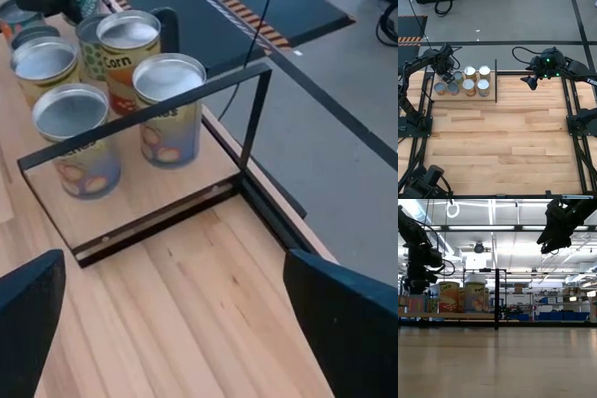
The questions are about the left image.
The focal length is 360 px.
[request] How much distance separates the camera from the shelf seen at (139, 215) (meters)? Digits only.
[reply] 0.365
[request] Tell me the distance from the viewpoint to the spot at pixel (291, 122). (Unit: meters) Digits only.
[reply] 1.668
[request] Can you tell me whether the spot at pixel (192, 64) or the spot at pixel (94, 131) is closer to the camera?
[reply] spot at pixel (94, 131)
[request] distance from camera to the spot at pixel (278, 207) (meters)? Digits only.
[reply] 0.414
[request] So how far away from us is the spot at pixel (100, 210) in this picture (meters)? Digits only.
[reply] 0.365
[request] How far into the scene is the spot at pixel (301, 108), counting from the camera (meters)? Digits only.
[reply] 1.718
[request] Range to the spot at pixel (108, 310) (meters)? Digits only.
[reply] 0.355
